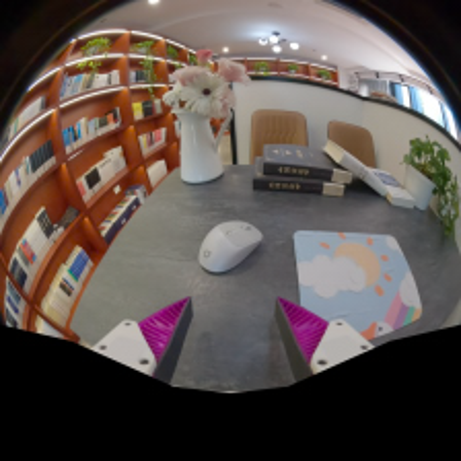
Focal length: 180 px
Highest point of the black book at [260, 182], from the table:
1.2 inches
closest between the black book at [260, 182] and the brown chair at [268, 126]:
The black book
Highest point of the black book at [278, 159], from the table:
2.8 inches
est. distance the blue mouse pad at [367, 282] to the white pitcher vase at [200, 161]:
18.2 inches
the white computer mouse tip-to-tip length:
3.6 inches
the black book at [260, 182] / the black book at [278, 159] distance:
3.0 inches
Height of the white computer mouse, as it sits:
1.6 inches
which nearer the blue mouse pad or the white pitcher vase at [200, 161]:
The blue mouse pad
